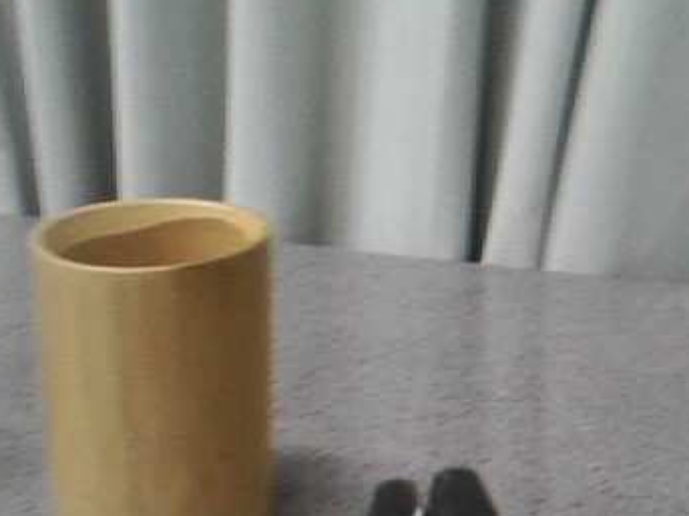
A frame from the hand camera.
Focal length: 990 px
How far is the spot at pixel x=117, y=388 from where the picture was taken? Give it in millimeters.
around 324 mm
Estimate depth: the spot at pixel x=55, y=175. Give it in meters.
around 0.788 m
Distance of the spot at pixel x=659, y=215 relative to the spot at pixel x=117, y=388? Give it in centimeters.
around 47.4 cm
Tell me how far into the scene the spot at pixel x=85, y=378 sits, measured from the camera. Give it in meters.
around 0.326 m
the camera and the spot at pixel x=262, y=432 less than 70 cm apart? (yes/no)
yes
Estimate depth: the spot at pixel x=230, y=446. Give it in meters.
around 0.341 m
